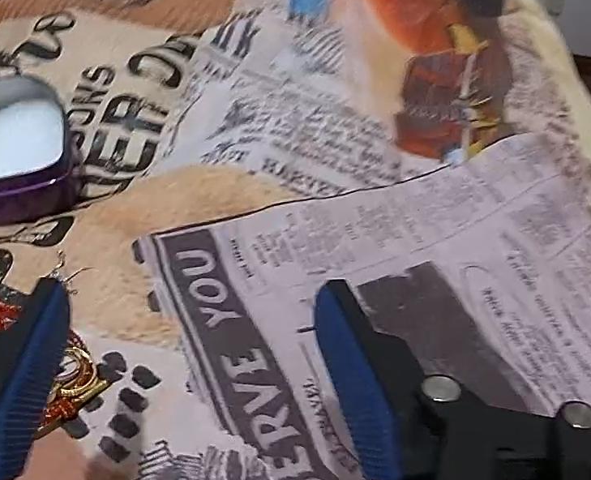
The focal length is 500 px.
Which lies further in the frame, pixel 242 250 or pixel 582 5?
pixel 582 5

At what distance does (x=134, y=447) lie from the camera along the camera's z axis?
0.148 metres

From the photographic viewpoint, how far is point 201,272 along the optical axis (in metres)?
0.215

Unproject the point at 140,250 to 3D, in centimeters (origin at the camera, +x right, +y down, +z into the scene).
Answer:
(-6.7, 0.5, 21.1)

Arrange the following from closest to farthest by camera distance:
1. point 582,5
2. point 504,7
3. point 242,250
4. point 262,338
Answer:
1. point 262,338
2. point 242,250
3. point 504,7
4. point 582,5

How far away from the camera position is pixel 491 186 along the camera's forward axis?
1.019 ft

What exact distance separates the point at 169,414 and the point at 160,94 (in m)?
0.231

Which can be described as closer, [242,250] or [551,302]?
[242,250]

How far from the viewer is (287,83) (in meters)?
0.383

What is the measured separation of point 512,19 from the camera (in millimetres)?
525

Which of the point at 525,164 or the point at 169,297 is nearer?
the point at 169,297

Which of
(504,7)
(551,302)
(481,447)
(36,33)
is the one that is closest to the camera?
(481,447)

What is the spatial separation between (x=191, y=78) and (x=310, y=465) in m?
0.283

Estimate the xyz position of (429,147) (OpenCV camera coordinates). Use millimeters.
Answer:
(92, -59, 328)

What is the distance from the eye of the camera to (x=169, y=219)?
0.227m

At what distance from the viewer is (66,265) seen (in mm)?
197

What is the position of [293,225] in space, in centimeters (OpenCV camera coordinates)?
(-0.1, -0.7, 24.8)

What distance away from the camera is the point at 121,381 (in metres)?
0.166

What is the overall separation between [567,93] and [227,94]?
358mm

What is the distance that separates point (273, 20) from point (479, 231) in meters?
0.264

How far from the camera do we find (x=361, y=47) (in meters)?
0.452

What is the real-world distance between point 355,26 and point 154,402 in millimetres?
492
